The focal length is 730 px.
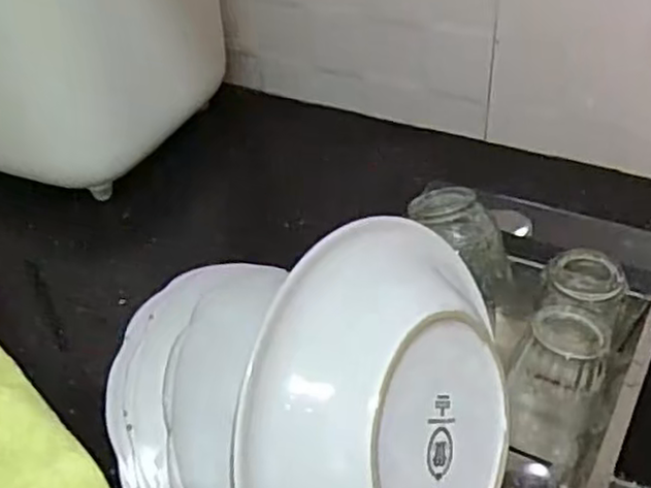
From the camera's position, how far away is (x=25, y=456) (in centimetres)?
46.3

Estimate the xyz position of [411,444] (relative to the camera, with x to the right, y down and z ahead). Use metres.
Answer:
(0.042, 0.098, 0.354)

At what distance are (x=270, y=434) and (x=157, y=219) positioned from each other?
0.40 metres

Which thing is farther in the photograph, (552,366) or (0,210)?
(0,210)

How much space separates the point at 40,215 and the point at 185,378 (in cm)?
37.7

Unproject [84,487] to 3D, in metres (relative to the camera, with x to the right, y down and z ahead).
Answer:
(-0.147, 0.149, 0.440)

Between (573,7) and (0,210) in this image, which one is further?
(0,210)

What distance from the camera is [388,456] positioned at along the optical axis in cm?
33.9

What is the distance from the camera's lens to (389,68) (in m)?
0.70

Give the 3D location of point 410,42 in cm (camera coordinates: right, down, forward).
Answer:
(7.8, -18.5, 68.3)

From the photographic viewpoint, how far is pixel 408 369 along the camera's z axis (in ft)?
1.16

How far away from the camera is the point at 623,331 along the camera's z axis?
54.1 cm

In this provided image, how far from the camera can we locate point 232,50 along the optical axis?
0.75 metres

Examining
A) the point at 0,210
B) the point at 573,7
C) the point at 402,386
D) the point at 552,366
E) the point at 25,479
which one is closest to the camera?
the point at 402,386

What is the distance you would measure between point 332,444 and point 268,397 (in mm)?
47

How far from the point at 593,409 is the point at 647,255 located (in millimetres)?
135

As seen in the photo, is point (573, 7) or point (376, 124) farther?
point (376, 124)

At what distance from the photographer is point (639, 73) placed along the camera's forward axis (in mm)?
591

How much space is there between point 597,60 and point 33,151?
0.48 metres

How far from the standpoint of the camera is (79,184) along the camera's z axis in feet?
2.17

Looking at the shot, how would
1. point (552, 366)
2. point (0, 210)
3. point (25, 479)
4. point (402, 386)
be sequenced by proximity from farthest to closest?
1. point (0, 210)
2. point (552, 366)
3. point (25, 479)
4. point (402, 386)

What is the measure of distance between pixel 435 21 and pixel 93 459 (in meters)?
0.46

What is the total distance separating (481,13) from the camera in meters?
0.64
